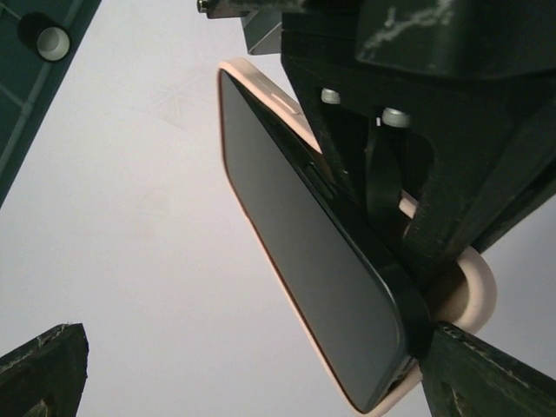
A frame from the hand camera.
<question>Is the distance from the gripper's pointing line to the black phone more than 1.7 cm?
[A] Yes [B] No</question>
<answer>A</answer>
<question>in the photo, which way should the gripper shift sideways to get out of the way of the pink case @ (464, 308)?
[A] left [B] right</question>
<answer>A</answer>
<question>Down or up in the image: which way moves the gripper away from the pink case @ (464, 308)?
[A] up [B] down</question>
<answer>B</answer>
